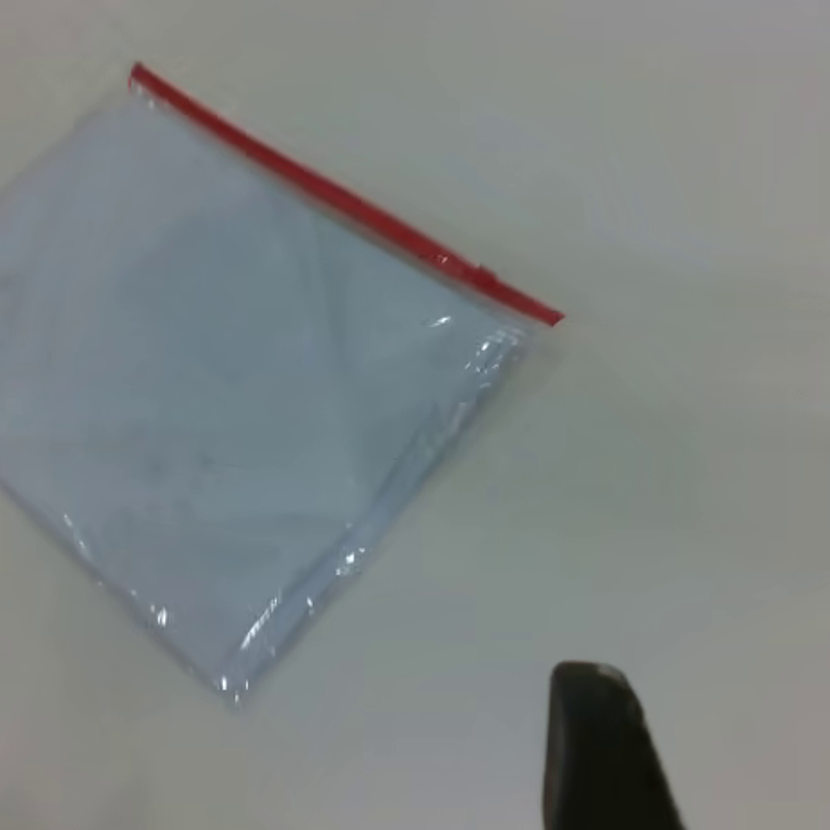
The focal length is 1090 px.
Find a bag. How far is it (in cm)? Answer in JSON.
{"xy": [180, 379], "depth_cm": 55.0}
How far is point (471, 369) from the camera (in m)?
0.53
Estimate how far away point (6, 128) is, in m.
0.64
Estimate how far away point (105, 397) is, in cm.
55.3
